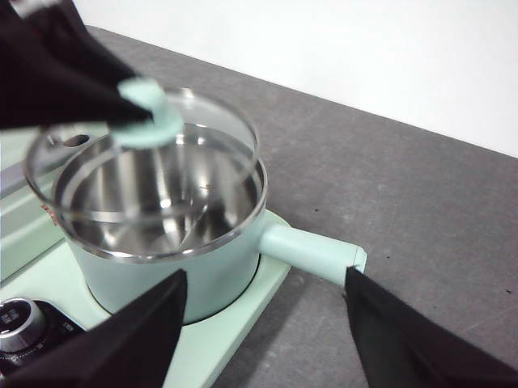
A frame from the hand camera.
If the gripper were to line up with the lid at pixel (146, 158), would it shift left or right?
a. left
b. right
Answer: a
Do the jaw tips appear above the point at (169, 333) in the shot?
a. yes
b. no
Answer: a
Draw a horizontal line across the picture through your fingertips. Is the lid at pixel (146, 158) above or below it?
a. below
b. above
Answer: b
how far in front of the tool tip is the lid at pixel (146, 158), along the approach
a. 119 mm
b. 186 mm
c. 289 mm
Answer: b
